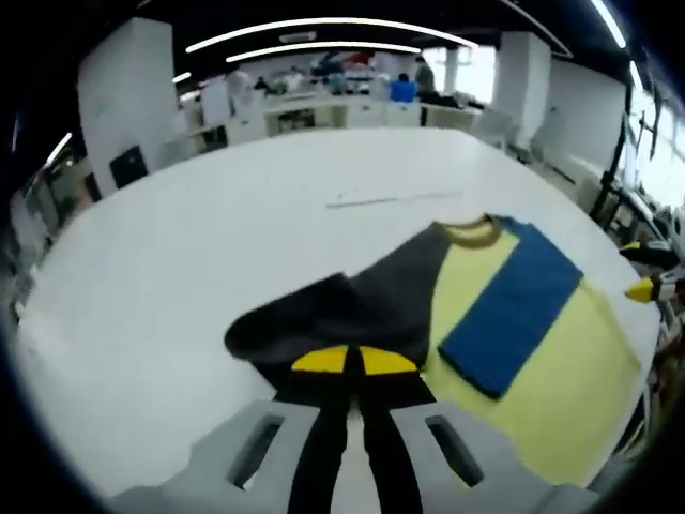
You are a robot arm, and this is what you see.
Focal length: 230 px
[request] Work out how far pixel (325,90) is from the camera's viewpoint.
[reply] 186.2 inches or so.
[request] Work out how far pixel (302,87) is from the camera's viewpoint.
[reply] 179.4 inches or so.
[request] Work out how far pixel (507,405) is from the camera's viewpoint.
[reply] 5.5 inches or so.
